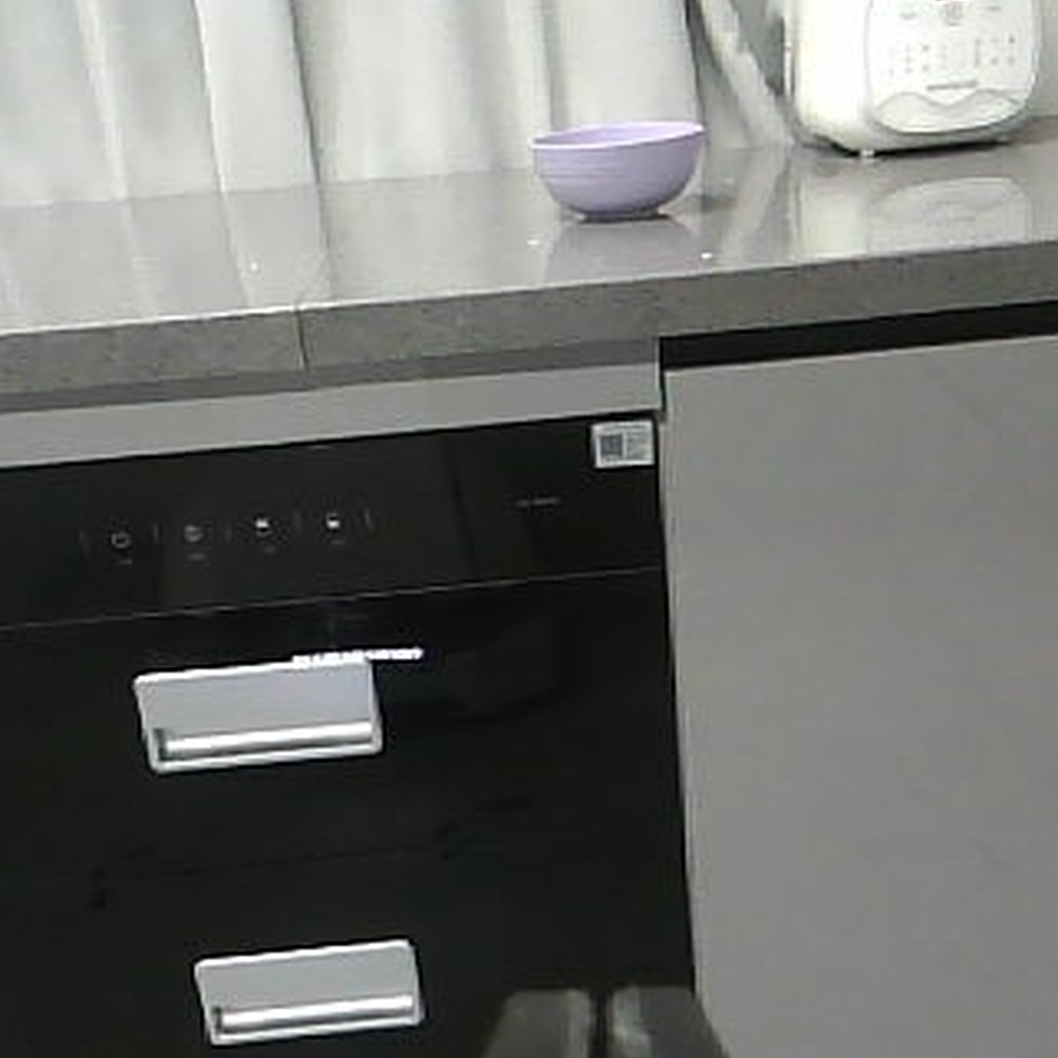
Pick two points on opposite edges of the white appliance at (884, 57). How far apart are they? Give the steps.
True span ≈ 22.7 cm
Endpoints: (789, 57), (1039, 57)
Span in pixels = 1039 - 789 = 250 px
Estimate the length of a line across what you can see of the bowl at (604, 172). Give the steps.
True span ≈ 11.5 cm
Endpoints: (542, 180), (696, 161)
Span in pixels = √((696 - 542)² + (180 - 161)²) = 155 px
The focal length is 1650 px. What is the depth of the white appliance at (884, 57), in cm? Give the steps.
Distance from the camera = focal length × true span / span in pixels = 1650 × 22.7 / 250 = 149.8 cm
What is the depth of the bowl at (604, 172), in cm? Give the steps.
Distance from the camera = focal length × true span / span in pixels = 1650 × 11.5 / 155 = 122.4 cm
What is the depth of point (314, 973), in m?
1.271
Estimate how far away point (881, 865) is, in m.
1.247
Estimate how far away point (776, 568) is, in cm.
113.9
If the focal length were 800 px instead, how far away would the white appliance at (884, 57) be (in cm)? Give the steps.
Distance from the camera = focal length × true span / span in pixels = 800 × 22.7 / 250 = 72.6 cm
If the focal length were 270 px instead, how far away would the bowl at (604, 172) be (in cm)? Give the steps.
Distance from the camera = focal length × true span / span in pixels = 270 × 11.5 / 155 = 20.0 cm
